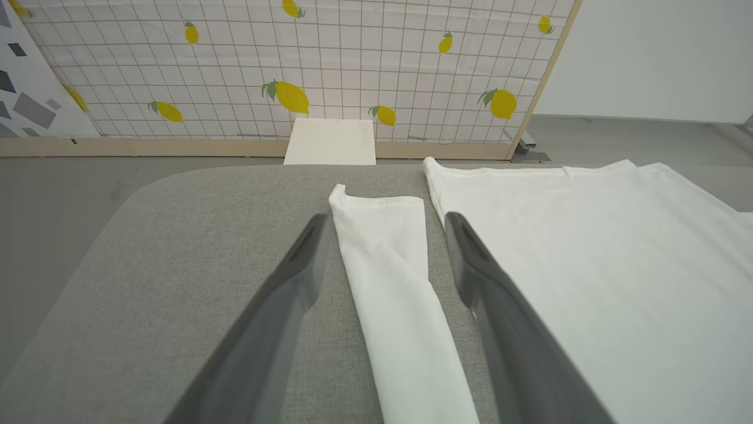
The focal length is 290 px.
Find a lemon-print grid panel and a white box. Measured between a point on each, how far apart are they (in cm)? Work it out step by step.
Lemon-print grid panel: pixel (352, 58), depth ≈ 71.7 cm
White box: pixel (330, 141), depth ≈ 76.6 cm
Gap in the image plane ≈ 20.6 cm
Depth gap = 76.6 − 71.7 = 4.9 cm
Distance = √(gap in the image plane² + depth gap²) = √(20.6² + 4.9²) = 21.2 cm
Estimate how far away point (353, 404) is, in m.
0.190
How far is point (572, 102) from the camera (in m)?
1.032
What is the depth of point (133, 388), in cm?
19.3
